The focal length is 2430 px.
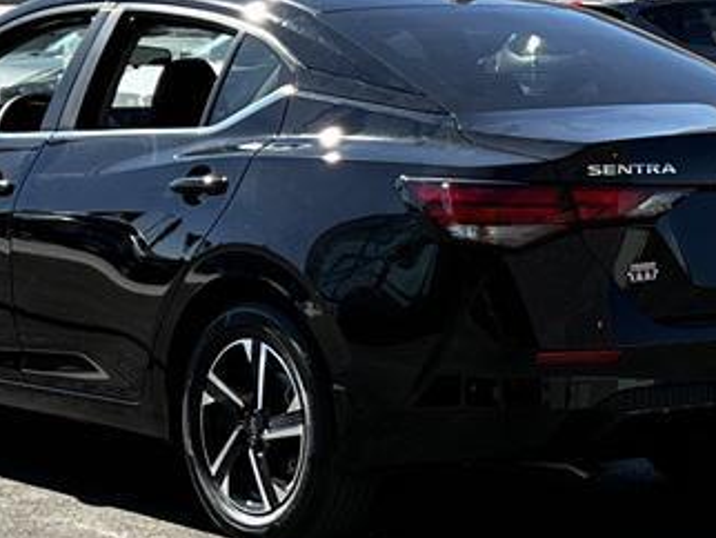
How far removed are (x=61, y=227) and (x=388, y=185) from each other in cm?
143

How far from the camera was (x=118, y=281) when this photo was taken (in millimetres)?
7314

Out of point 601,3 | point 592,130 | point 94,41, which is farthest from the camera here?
point 601,3

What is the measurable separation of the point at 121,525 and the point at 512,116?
1768 millimetres

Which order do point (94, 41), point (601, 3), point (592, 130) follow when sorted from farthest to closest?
point (601, 3) > point (94, 41) > point (592, 130)

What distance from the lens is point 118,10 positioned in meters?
7.76

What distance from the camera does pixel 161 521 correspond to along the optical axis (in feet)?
24.2

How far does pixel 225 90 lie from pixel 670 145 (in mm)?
1518

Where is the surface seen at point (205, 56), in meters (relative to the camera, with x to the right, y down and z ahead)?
(-0.47, -0.65, 7.47)

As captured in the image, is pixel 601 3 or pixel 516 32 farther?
pixel 601 3

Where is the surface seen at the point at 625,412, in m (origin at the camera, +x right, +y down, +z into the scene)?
(0.70, 0.37, 6.31)

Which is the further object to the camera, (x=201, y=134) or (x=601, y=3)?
(x=601, y=3)

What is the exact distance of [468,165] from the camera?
20.9 feet

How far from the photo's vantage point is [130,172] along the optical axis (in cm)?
733

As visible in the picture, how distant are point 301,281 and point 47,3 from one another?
6.20 ft

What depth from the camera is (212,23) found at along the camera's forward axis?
7.47 m

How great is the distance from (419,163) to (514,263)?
40 centimetres

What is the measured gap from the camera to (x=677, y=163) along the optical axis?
20.9ft

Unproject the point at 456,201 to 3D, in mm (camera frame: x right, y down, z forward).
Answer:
(257, -176, 6336)

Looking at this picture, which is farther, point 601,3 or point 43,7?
point 601,3

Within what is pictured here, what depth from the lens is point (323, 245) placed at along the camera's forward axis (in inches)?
261

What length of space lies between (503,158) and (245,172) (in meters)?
0.93

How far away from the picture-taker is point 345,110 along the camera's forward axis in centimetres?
685
